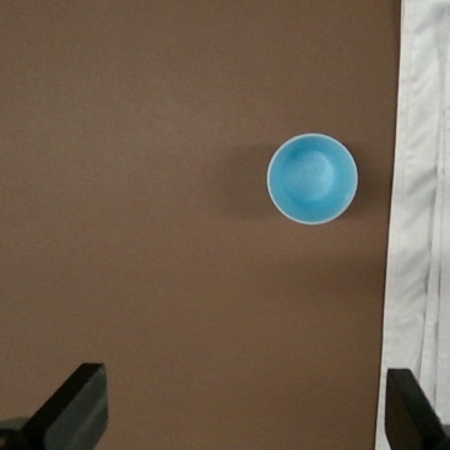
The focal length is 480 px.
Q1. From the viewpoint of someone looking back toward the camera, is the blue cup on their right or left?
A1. left

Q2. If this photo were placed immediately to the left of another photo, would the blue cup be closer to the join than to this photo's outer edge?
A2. yes

